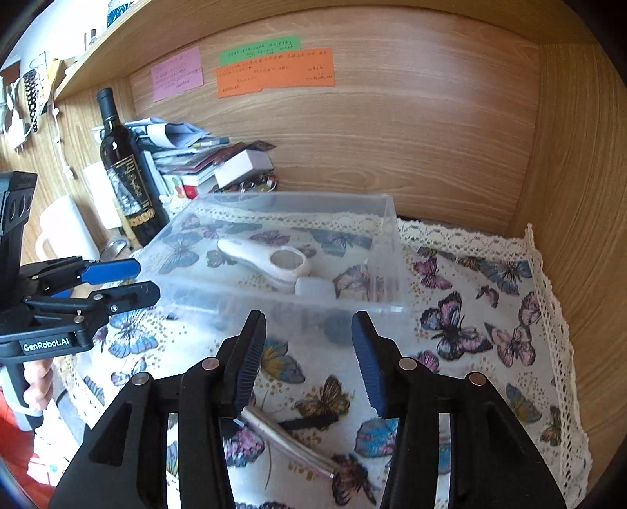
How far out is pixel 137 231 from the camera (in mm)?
338

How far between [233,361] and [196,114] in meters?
0.472

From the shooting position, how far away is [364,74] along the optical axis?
259 millimetres

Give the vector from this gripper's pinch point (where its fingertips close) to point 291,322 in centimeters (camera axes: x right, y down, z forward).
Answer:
(-1.4, 1.2, 5.5)

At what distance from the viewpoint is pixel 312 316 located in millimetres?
171

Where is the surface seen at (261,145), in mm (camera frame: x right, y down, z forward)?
(-75, -185, 355)

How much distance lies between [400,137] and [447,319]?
25.8 cm

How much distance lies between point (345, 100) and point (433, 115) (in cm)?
12.9

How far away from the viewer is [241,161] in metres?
0.336

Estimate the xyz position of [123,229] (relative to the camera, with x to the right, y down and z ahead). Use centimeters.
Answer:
(-40.0, -6.6, 41.2)

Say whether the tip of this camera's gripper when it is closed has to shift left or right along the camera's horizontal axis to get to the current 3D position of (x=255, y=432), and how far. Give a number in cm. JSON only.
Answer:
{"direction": "left", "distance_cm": 4.2}

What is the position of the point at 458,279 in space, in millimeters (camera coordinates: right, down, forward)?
(179, 24, 248)

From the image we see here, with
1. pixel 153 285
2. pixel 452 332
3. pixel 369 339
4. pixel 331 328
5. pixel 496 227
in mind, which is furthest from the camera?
pixel 496 227

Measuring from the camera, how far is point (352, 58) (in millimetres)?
245

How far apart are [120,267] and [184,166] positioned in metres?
0.224

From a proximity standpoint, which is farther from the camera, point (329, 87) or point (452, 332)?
point (329, 87)

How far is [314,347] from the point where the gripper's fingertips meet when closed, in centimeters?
8.7

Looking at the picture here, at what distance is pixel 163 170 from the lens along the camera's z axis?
0.322 metres

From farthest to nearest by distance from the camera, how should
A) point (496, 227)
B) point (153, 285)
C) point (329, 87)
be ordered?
point (496, 227)
point (329, 87)
point (153, 285)

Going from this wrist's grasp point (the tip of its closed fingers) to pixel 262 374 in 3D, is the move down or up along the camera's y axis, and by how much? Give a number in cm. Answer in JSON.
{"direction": "down", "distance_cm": 6.2}

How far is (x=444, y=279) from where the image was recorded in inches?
9.98

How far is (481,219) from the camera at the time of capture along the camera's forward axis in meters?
0.329

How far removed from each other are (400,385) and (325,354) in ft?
0.456

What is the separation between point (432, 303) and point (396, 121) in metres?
0.253

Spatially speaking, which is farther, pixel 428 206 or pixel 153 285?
pixel 428 206

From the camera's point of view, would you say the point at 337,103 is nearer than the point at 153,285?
No

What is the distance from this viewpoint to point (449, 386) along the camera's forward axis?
6.3 centimetres
